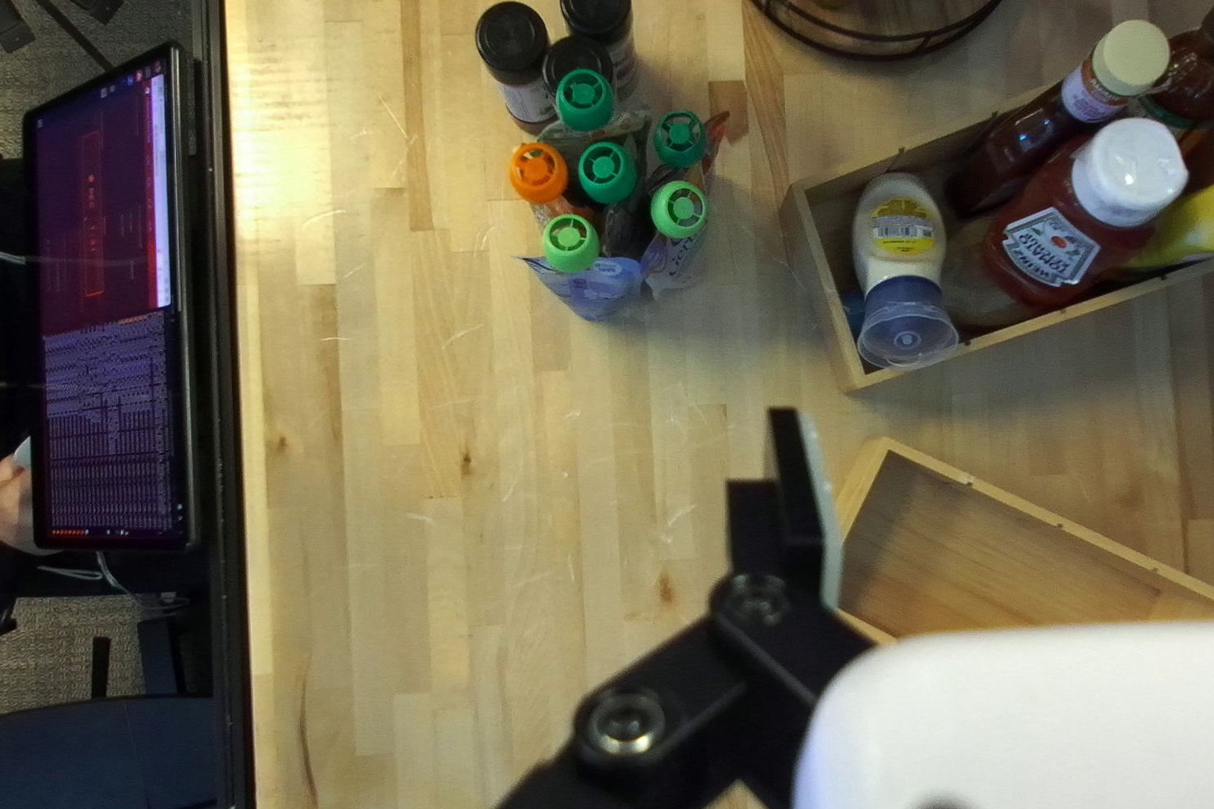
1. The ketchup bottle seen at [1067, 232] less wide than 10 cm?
yes
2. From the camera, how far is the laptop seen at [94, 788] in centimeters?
80.7 cm
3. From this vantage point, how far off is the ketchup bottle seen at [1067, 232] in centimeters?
50.0 cm
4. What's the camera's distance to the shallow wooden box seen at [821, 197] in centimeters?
60.7 cm
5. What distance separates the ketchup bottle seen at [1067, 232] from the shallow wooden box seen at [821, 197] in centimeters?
17.4 cm
